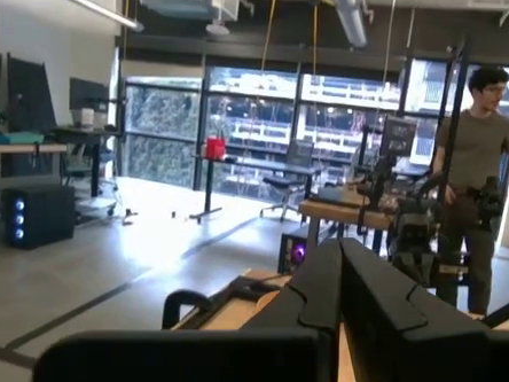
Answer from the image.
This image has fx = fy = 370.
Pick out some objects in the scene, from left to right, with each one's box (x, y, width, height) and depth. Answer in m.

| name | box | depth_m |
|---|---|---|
| black computer tower | [1, 185, 75, 65] | 3.230 |
| standing desk | [52, 127, 68, 71] | 3.816 |
| office chair | [63, 145, 55, 47] | 4.658 |
| standing desk | [189, 155, 133, 69] | 4.674 |
| office chair | [259, 140, 55, 81] | 4.923 |
| black computer tower | [277, 225, 59, 49] | 2.853 |
| standing desk | [299, 190, 94, 64] | 2.179 |
| black monitor | [379, 117, 37, 40] | 3.293 |

